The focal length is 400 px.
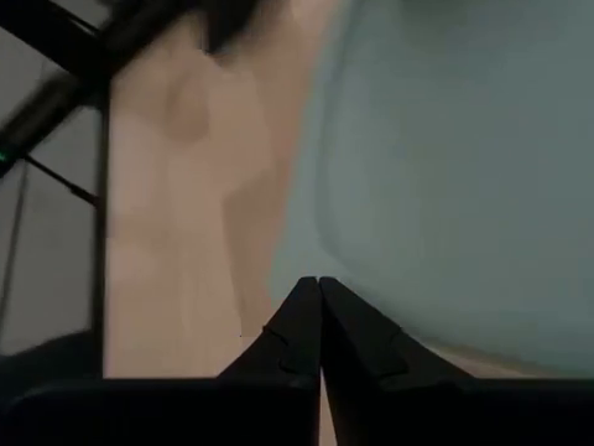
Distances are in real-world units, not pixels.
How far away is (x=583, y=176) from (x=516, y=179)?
22 millimetres

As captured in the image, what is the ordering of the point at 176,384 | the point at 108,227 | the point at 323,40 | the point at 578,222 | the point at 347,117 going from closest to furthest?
the point at 176,384, the point at 578,222, the point at 347,117, the point at 323,40, the point at 108,227

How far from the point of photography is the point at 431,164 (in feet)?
0.62

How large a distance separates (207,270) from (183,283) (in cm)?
2.1

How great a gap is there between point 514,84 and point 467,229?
0.230ft

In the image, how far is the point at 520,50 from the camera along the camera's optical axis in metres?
0.18

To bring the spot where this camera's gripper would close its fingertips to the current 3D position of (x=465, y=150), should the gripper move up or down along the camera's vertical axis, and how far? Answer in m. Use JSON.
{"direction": "up", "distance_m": 0.051}

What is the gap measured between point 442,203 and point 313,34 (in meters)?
0.16

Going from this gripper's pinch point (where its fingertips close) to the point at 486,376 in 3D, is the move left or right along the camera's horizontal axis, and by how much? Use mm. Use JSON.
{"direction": "right", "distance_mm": 62}

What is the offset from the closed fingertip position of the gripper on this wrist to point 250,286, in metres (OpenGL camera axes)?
(-0.033, -0.017, -0.116)

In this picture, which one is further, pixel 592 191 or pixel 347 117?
pixel 347 117

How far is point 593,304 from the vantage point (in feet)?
0.46

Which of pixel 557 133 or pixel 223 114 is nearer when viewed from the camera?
pixel 557 133

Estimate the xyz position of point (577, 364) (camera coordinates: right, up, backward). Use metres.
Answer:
(0.094, -0.048, -0.136)

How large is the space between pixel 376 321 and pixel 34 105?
1.751 ft

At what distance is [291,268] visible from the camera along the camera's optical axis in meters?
0.21

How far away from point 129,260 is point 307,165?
0.532 ft

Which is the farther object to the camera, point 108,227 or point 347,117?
point 108,227

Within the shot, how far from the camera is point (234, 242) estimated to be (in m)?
0.24

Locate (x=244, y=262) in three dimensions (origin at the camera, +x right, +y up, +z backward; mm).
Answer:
(-31, -23, -235)

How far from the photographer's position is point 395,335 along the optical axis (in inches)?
2.81

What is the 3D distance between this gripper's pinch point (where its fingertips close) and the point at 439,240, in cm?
8.5

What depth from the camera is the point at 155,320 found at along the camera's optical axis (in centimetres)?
26.1

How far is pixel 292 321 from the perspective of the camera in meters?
0.08

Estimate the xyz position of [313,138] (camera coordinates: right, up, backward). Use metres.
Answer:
(0.009, 0.049, -0.233)

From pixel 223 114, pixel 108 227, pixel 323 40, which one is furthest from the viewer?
pixel 108 227

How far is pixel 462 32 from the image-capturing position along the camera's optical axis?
20.5 cm
